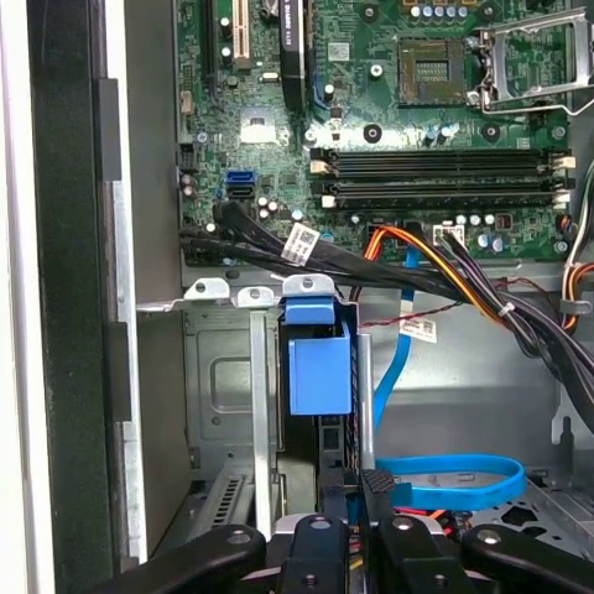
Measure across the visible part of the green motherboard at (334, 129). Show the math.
Actual span: about 24.3 cm
Edges: (178, 129), (567, 129)
Span in pixels = 567 - 178 = 389 px
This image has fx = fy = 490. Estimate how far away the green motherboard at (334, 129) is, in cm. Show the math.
Depth = focal length * actual span / span in pixels = 490 * 24.3 / 389 = 30.6 cm
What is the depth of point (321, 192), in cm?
29.8
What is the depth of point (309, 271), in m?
0.24
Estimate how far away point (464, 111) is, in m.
0.31
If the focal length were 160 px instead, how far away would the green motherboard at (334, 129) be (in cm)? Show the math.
Depth = focal length * actual span / span in pixels = 160 * 24.3 / 389 = 10.0 cm
